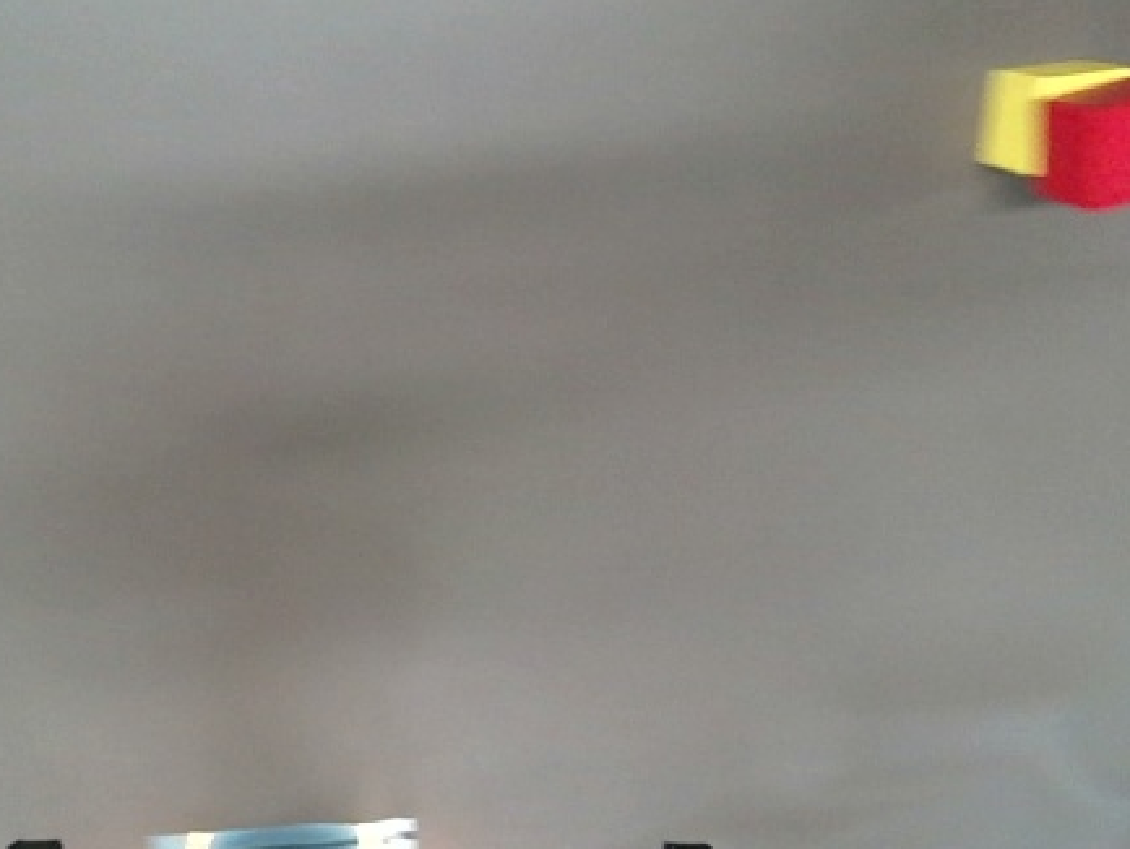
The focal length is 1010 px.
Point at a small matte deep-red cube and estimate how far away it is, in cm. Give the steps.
Location: (1126, 141)
Endpoints: (1114, 205), (1128, 78)
Apparent size = sqrt((1128 - 1114)^2 + (205 - 78)^2) = 128 px
Real size ≈ 6.2 cm
Depth = focal length * real size / apparent size = 1010 * 6.2 / 128 = 48.9 cm
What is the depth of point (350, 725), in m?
0.728
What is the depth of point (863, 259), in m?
0.589
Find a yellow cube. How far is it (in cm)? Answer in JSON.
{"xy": [1021, 89], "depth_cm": 52.3}
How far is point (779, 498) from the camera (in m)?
0.662
